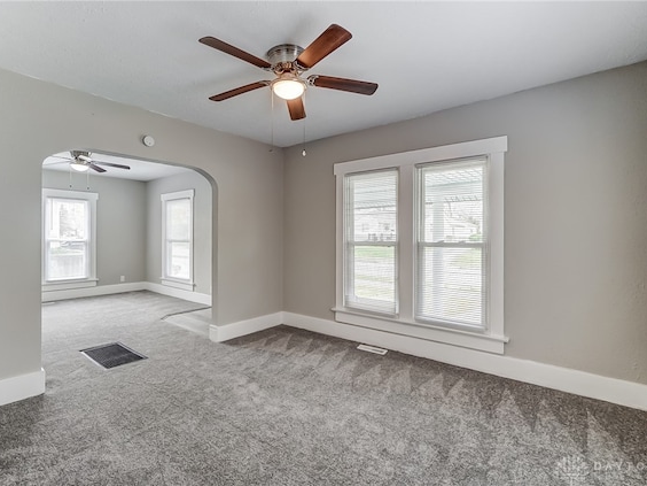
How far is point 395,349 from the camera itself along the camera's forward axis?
11.9 ft

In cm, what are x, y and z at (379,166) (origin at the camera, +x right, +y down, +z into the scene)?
(63, -87, 373)

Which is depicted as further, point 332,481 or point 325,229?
point 325,229

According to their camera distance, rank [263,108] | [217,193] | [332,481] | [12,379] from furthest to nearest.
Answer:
[217,193] → [263,108] → [12,379] → [332,481]

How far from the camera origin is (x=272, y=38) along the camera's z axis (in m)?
2.10

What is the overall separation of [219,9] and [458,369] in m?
3.39

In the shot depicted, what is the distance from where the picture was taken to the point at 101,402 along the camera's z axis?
2.45 m

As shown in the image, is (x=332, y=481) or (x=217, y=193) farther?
(x=217, y=193)

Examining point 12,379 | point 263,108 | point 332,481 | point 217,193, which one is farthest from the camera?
point 217,193

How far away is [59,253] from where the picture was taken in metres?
6.28

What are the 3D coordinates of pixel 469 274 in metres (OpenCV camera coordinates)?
(1.40, 0.30, 3.19)

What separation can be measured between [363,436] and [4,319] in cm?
277

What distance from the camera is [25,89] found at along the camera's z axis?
2.50 m

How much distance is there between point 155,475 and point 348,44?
9.19ft

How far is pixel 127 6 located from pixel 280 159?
2952 millimetres

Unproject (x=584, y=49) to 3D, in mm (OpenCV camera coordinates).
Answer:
(1768, -1307, 2281)

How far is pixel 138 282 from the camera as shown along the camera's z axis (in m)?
7.39

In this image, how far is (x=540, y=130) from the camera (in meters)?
2.82

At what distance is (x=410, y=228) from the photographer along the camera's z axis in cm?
353

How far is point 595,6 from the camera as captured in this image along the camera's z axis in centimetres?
186

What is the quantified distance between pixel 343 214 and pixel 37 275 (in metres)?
3.02

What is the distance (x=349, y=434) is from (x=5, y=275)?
278 centimetres
